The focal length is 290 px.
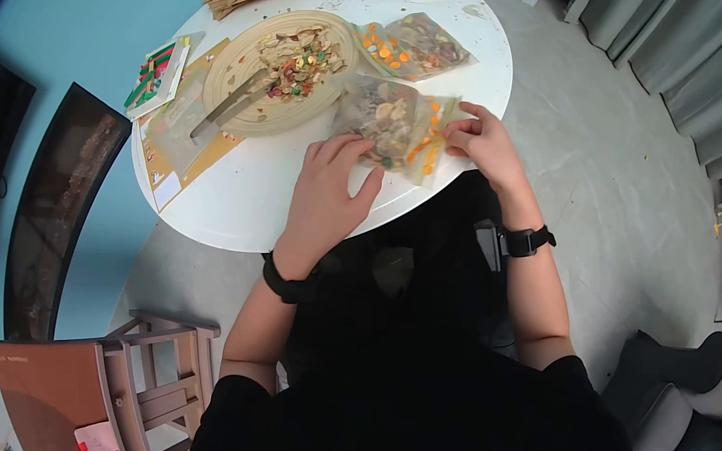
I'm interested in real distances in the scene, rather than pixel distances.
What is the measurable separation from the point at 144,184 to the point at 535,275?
71.1 centimetres

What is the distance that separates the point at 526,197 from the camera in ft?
1.01

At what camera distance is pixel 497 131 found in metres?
0.32

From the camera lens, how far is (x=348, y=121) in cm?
37.9

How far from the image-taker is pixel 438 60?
1.295 ft

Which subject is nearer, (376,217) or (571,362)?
(376,217)

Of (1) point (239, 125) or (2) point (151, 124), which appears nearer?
(1) point (239, 125)

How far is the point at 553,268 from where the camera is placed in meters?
0.32

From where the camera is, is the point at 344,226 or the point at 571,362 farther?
the point at 571,362

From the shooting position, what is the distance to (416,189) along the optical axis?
404 mm

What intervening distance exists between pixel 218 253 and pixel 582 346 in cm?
152.6

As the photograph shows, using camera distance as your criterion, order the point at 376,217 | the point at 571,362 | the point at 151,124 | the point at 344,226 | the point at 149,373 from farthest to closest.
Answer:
the point at 149,373 > the point at 571,362 > the point at 151,124 > the point at 376,217 > the point at 344,226

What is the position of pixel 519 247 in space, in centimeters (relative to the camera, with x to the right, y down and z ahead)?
(20.4, 2.7, 33.1)

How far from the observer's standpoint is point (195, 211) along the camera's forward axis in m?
0.44

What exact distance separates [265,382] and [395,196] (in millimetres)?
313

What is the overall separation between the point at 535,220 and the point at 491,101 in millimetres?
237

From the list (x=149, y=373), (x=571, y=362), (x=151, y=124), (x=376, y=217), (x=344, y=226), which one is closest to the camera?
(x=344, y=226)

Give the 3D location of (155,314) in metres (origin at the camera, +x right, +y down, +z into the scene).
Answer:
(-0.989, 0.408, 1.073)

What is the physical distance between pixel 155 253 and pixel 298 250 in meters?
1.21

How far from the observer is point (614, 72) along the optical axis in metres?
0.99

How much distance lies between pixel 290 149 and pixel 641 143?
1.70 m

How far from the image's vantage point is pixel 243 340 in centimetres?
33.7

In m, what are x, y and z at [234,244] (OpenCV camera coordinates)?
(-0.200, 0.028, 0.427)
